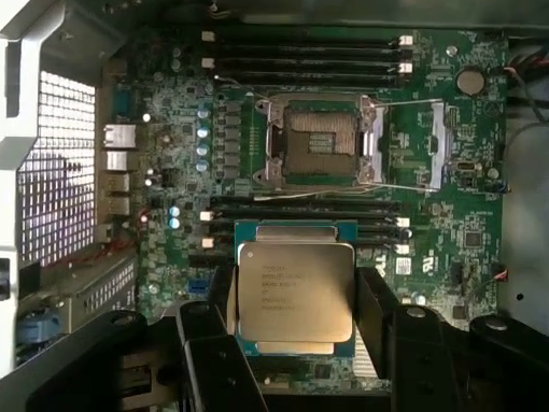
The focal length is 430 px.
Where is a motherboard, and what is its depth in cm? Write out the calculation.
Location: (370, 129)
Opposite edges: (104, 168), (503, 180)
Size in pixels = √((503 − 104)² + (180 − 168)²) = 399 px
Physical size ≈ 30.6 cm
Distance from the camera = focal length × physical size / size in pixels = 430 × 30.6 / 399 = 33.0 cm
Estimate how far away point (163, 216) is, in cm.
34.2
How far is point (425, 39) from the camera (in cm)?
33.1
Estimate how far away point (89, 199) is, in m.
0.30
